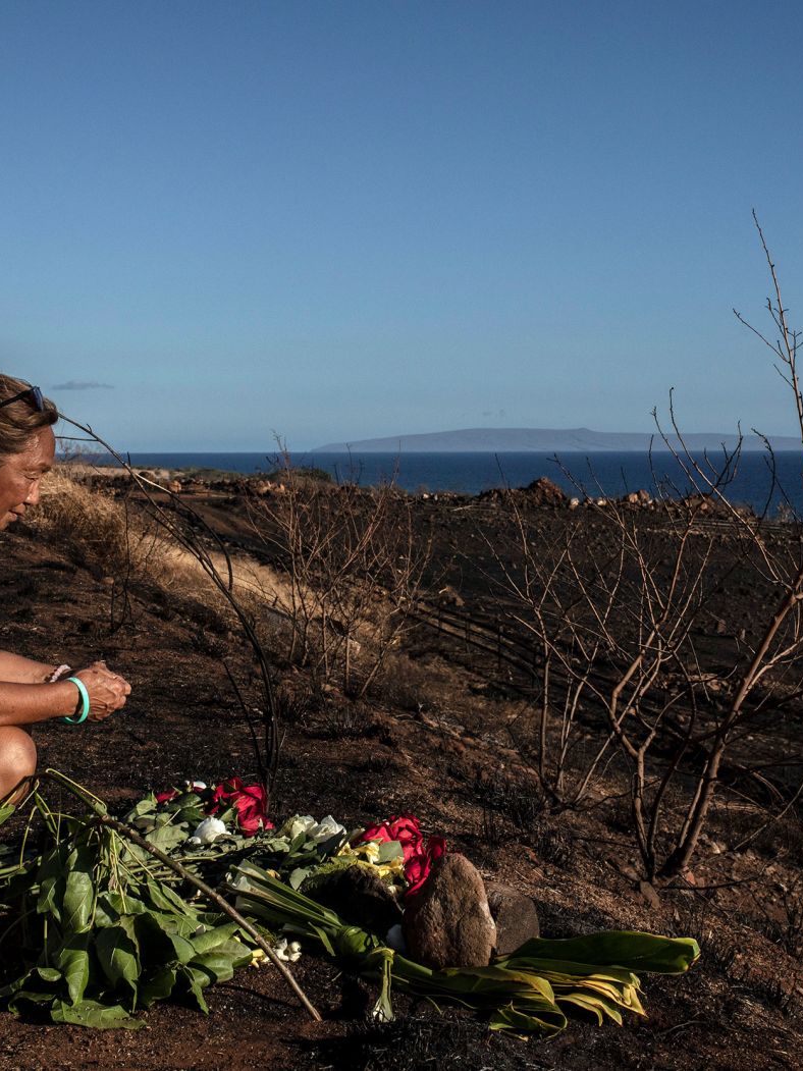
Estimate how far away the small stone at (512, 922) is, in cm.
283.2
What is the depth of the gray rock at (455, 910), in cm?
267.0
